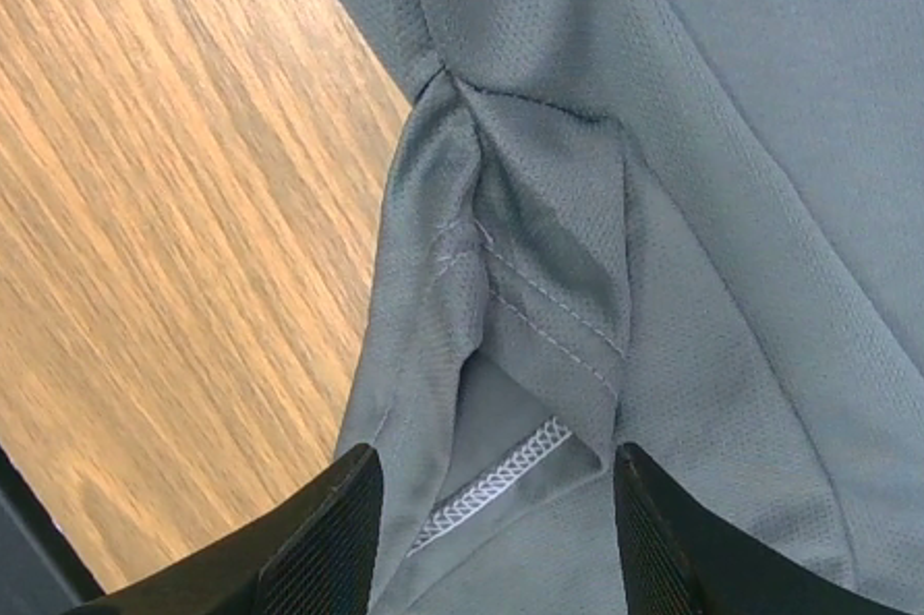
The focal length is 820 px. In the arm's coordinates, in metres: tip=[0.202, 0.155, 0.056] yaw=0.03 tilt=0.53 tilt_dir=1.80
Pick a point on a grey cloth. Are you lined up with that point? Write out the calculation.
Grey cloth: pixel (784, 189)
Where the gripper would land: (518, 381)
Error right in the image ~ 0.054 m
Error up in the image ~ 0.043 m
Image right, in the arm's axes = (cos(yaw), sin(yaw)) = (cos(0.03), sin(0.03)) = (1.000, 0.030)
Image up, in the arm's axes = (-sin(yaw), cos(yaw)) = (-0.030, 1.000)
Move = error right * image right + error up * image up = 0.054 * (1.000, 0.030) + 0.043 * (-0.030, 1.000) = (0.053, 0.045) m
New position = tip + move = (0.202, 0.155) + (0.053, 0.045) = (0.255, 0.200) m
Length of the move = sqrt(0.053**2 + 0.045**2) = 0.070 m
Lined up (within 0.02 m)? 0.070 >= 0.02, so no
